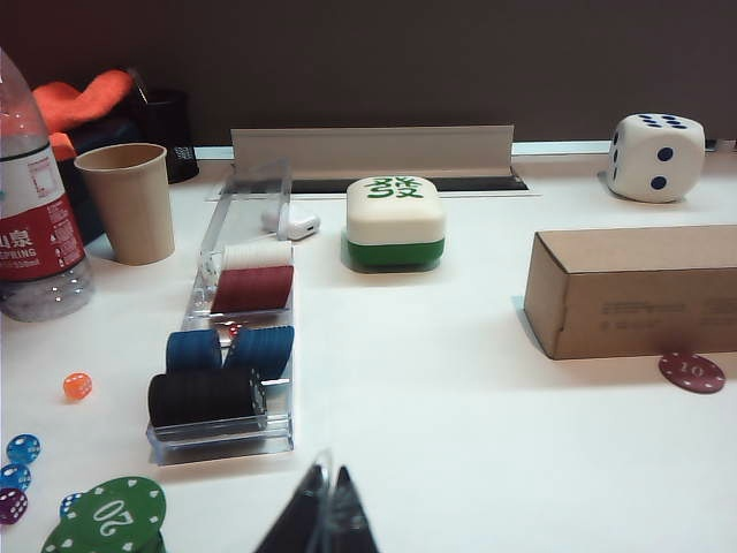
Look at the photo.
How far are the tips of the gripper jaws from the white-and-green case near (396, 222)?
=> About 35.0 centimeters.
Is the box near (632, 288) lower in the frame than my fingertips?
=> No.
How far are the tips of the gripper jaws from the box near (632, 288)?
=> About 29.3 centimeters.
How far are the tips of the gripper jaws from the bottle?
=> About 36.4 centimeters.
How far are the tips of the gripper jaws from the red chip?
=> About 32.4 centimeters.
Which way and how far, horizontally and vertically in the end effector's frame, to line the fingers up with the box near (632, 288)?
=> Right by 16.8 centimeters; down by 8.7 centimeters.
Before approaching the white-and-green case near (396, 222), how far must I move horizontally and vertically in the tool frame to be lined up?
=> Right by 2.1 centimeters; down by 9.1 centimeters.
